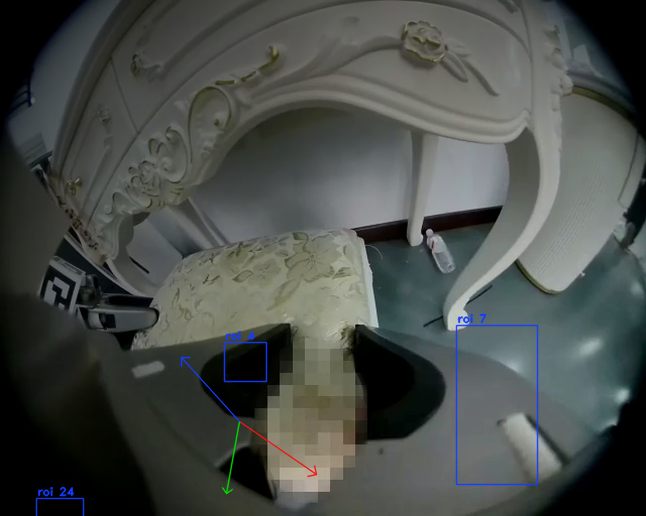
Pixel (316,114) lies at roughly 359 millimeters from the camera.
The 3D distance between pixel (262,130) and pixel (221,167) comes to 213 millimeters.
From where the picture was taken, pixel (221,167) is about 460 millimeters away.
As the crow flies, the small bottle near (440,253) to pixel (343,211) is 452 millimeters.
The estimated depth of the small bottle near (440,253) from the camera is 556 millimeters.
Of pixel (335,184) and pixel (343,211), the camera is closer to pixel (335,184).
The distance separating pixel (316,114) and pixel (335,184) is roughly 245 millimeters.
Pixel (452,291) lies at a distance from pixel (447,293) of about 198 millimeters.
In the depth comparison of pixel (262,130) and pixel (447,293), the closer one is pixel (262,130).
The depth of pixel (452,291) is 317 millimeters.
